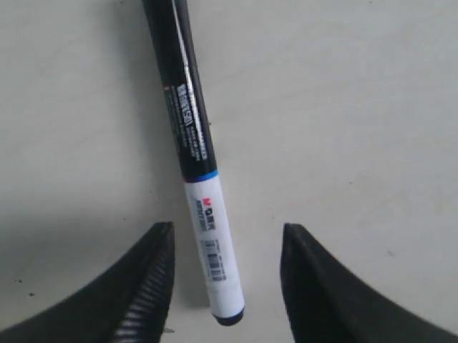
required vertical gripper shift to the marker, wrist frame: up 1.2 inches
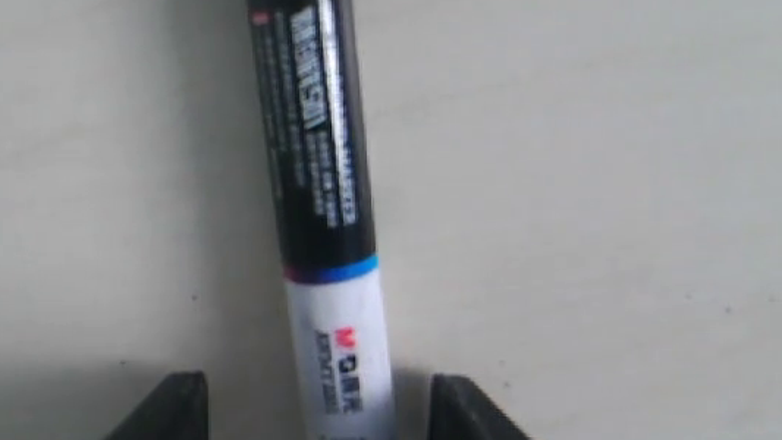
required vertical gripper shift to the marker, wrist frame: up 1.5 inches
